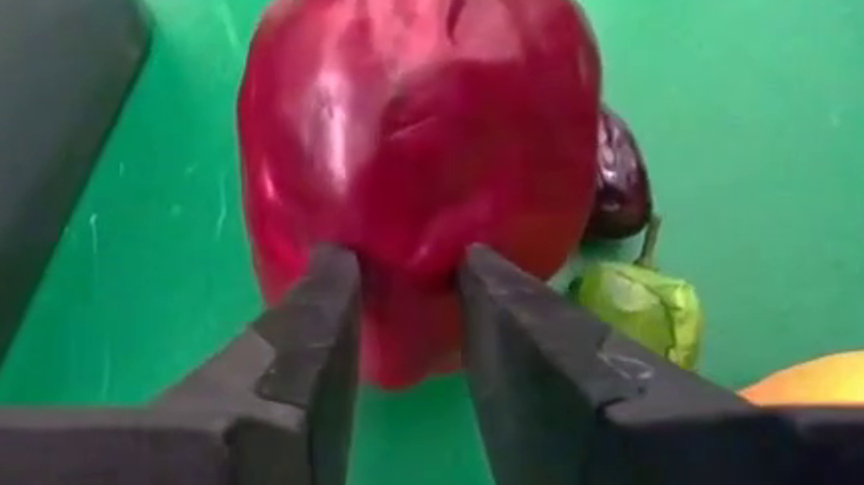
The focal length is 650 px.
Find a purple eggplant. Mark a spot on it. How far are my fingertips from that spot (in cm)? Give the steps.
Where the fingertips would meet: at (410, 273), depth ≈ 11.0 cm
Purple eggplant: at (621, 200), depth ≈ 14.4 cm
Ahead = object depth − fingertip depth = 14.4 − 11.0 = 3.4 cm
Right of the fingertips ≈ 5.0 cm
Down from the fingertips ≈ -1.0 cm
Straight-line distance = √(ahead² + right² + down²) = √(3.4² + 5.0² + (-1.0)²) = 6.1 cm
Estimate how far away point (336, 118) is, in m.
0.100
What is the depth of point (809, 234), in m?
0.159
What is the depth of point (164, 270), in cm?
17.5
